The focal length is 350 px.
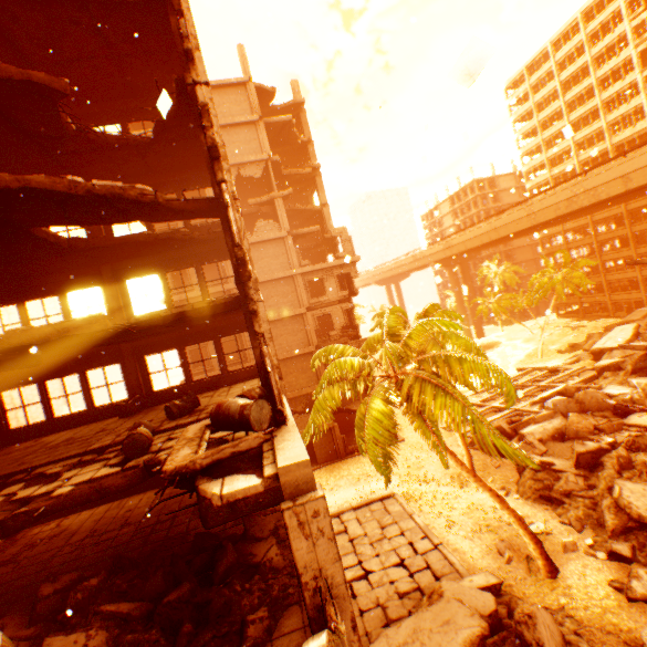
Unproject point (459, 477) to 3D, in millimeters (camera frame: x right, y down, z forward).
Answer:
(8279, 9353, 21858)

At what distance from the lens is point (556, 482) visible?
687 inches

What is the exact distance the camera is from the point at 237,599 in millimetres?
6417

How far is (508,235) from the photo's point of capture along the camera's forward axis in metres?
49.7

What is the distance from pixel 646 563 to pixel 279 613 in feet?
45.8

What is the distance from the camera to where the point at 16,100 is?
323 inches

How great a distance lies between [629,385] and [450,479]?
14123 millimetres

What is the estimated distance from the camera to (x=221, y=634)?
5876 millimetres

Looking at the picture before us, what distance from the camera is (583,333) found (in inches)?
2025

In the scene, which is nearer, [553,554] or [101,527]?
[101,527]

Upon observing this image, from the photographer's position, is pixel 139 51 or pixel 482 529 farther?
pixel 482 529

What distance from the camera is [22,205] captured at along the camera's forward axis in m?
7.14

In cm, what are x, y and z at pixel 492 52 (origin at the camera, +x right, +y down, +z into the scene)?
(227, -366, 471)

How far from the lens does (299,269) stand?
27896mm

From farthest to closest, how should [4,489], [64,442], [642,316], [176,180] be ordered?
[642,316], [176,180], [64,442], [4,489]

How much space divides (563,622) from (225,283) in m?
25.2

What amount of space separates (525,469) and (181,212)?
20541 mm

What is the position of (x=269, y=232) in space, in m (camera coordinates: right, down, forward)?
(-4.33, -7.22, 27.83)

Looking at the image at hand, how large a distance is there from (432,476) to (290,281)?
56.3 ft

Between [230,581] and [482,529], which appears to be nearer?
[230,581]

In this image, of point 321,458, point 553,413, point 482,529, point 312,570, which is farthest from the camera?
point 321,458

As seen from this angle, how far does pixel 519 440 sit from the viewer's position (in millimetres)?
23684

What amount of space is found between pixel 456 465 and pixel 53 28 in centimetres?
1980
